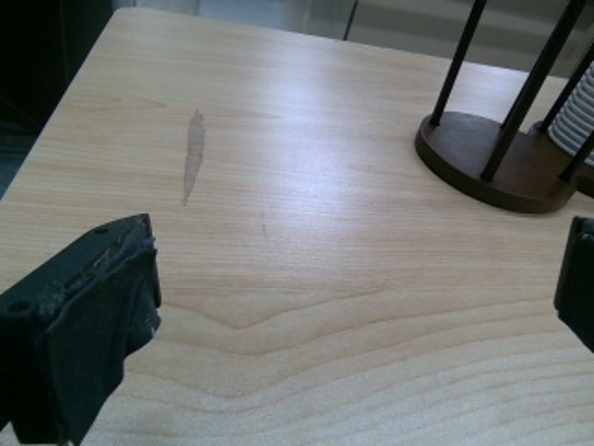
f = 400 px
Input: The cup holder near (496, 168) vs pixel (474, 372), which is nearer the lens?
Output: Pixel (474, 372).
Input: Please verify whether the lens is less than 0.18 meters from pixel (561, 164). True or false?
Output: False.
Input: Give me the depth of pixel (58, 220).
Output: 0.166 meters.
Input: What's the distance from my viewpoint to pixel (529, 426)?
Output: 0.132 meters.
